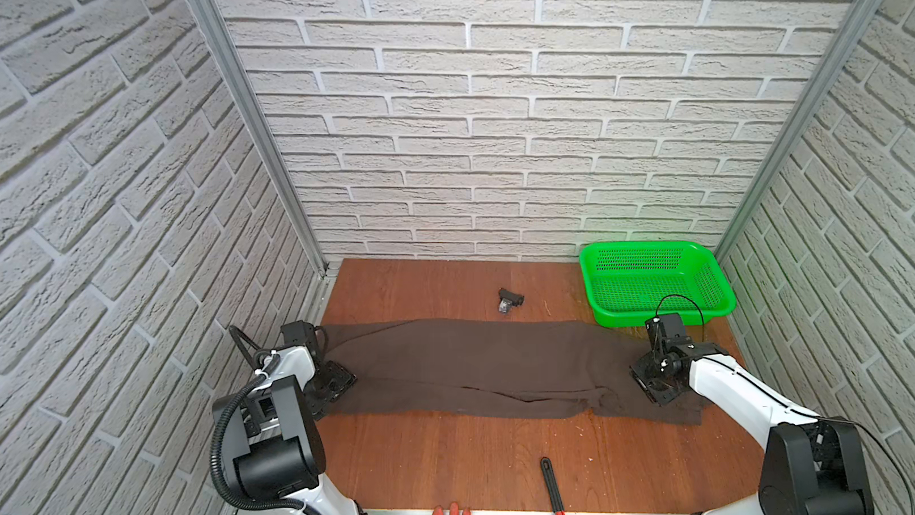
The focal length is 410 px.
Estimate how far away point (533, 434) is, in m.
0.914
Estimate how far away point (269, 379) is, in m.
0.528
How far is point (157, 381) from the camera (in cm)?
66.3
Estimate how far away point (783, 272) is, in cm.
98.1
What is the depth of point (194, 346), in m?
0.745
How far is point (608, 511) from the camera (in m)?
0.814
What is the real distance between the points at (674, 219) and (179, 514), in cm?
130.0
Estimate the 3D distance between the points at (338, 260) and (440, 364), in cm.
51.2
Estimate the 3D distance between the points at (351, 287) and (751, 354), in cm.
112.6
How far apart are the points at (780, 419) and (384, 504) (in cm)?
70.5
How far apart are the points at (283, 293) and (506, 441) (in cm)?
69.3
